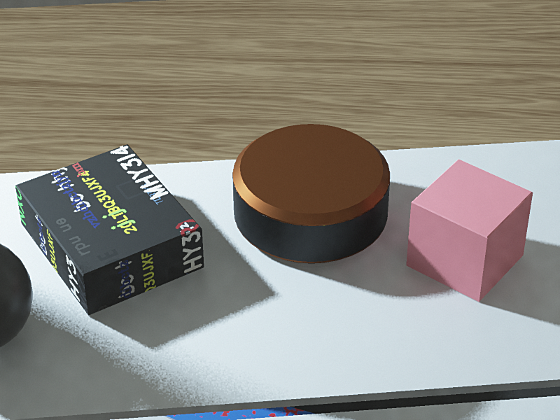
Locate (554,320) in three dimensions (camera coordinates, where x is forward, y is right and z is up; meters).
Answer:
(0.685, 0.140, -0.056)

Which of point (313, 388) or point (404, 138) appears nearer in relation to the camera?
point (313, 388)

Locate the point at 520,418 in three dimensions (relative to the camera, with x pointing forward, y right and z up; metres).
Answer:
(0.935, 0.167, -0.144)

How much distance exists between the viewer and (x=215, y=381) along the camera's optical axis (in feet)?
2.143

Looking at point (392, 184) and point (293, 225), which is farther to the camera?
point (392, 184)

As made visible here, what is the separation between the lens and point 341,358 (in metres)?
0.665

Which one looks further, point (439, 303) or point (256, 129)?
point (256, 129)

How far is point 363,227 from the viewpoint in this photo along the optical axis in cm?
70.8

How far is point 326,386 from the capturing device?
65.1cm

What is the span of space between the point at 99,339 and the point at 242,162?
12.6 cm

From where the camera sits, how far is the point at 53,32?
3.021m

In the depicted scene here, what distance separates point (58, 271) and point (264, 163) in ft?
0.407

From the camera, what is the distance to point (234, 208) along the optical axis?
733mm

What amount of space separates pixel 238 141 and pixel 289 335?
2.051 m

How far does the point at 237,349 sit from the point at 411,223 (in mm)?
112

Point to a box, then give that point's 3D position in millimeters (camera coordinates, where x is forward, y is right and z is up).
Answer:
(110, 228), at (695, -88, -10)

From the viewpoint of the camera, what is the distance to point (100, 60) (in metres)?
2.937

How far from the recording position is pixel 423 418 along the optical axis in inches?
36.80

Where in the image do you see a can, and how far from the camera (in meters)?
(311, 193), 0.707 meters
